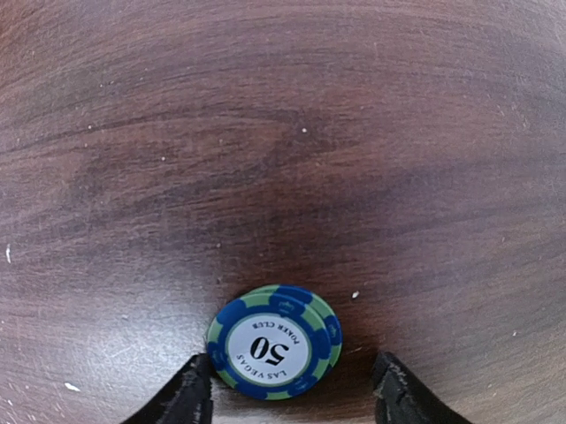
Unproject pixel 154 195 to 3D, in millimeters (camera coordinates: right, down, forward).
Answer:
(-45, -5, 94)

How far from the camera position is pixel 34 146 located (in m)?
0.095

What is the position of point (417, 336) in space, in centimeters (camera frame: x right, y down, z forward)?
(4.6, 4.5, 9.3)

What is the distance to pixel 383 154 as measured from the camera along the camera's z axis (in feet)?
0.302

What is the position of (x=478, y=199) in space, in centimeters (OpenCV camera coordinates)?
(6.8, -0.4, 9.1)

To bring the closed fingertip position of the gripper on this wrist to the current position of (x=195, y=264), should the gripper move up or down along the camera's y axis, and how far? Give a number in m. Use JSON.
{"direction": "up", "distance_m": 0.037}

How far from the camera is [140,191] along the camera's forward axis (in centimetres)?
9.4

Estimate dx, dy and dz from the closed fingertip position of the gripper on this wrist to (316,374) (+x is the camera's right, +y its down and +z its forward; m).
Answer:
(0.008, -0.001, -0.005)

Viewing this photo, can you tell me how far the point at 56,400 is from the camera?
98mm

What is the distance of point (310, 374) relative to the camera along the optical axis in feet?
0.286

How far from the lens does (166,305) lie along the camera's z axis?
95 millimetres

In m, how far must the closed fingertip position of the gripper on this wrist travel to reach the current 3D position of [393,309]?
0.040

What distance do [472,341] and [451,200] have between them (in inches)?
2.20

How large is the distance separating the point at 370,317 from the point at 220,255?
0.175 feet

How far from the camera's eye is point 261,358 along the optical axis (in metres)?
0.088

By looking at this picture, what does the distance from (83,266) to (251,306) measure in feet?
0.223

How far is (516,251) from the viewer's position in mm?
91

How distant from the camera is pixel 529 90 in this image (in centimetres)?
9.0

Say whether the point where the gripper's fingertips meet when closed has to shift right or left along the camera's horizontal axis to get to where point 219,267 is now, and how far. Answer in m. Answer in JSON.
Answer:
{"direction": "left", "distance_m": 0.023}

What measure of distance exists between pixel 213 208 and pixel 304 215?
2.9 centimetres

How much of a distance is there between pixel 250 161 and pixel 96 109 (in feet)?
0.214

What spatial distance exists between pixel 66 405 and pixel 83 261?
0.083 meters
